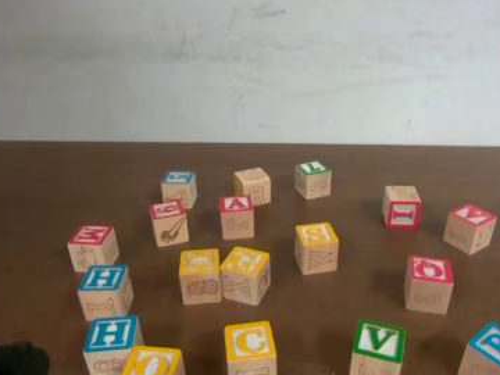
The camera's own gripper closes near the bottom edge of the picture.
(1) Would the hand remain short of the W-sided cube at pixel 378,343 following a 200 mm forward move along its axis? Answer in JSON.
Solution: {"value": false}
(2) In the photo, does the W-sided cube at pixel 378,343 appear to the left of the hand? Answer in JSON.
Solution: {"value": false}
